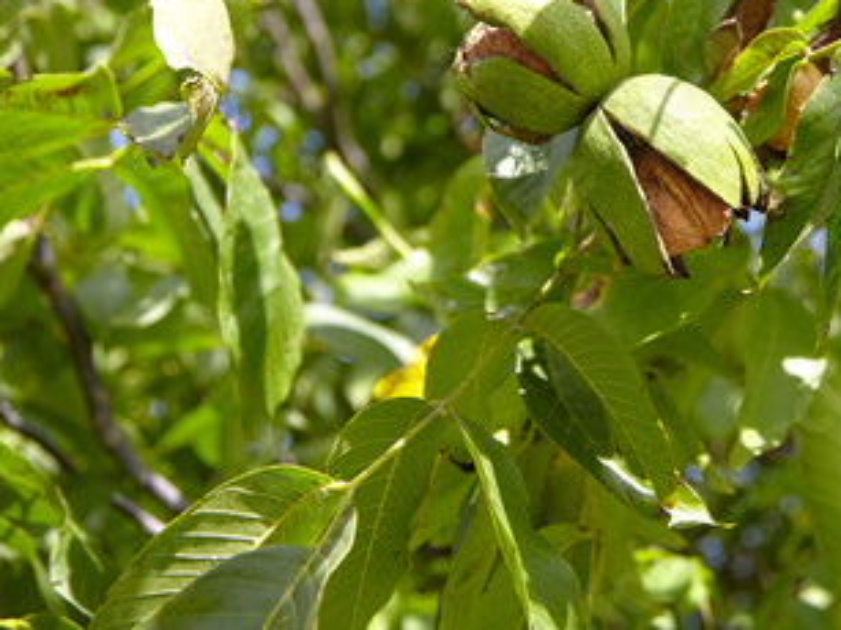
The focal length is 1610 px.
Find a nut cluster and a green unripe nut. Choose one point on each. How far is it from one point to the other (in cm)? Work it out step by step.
Nut cluster: pixel (620, 116), depth ≈ 40.5 cm
Green unripe nut: pixel (664, 171), depth ≈ 40.1 cm
Offset in the image plane ≈ 1.8 cm
Depth offset = 40.5 − 40.1 = 0.4 cm
Total distance = √(offset in the image plane² + depth offset²) = √(1.8² + 0.4²) = 1.8 cm
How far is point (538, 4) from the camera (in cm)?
41.2
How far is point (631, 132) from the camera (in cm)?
40.5
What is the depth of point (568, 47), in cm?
41.0
